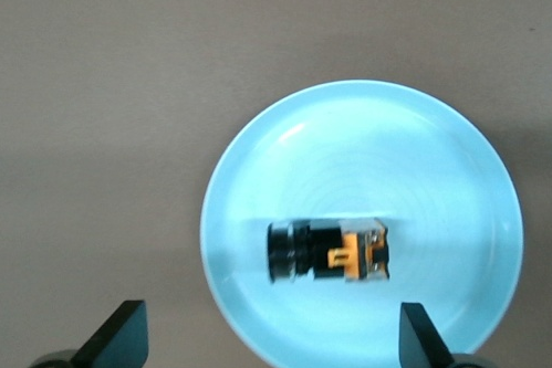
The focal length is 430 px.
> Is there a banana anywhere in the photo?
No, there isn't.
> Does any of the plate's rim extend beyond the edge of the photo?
Yes, at the bottom.
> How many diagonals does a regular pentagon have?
Five
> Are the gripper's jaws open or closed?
Open
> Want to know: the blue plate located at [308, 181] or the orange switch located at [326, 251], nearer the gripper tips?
The orange switch.
